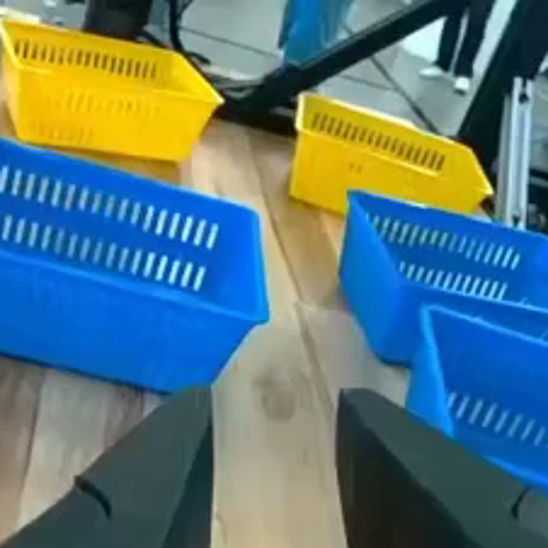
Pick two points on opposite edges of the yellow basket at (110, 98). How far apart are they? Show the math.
Physical size ≈ 14.9 cm
Opposite edges: (4, 76), (208, 119)
Size in the image = √((208 - 4)² + (119 - 76)²) = 208 px
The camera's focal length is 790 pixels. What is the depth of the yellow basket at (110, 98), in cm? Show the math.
Depth = focal length · physical size / size in the image = 790 · 14.9 / 208 = 56.6 cm
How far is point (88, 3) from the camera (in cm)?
68.8
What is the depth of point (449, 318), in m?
0.383
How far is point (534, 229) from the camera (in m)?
0.745
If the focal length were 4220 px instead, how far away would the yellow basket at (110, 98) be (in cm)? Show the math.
Depth = focal length · physical size / size in the image = 4220 · 14.9 / 208 = 302.3 cm
